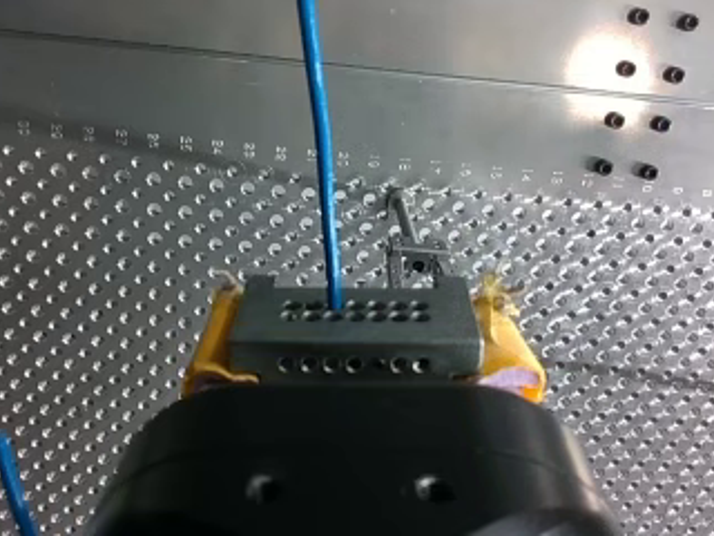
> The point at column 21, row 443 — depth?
0.543 meters.
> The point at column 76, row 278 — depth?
0.493 meters.
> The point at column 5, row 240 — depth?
0.479 meters.
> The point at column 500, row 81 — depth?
0.449 meters.
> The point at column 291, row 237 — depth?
0.492 meters.
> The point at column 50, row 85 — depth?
0.441 meters.
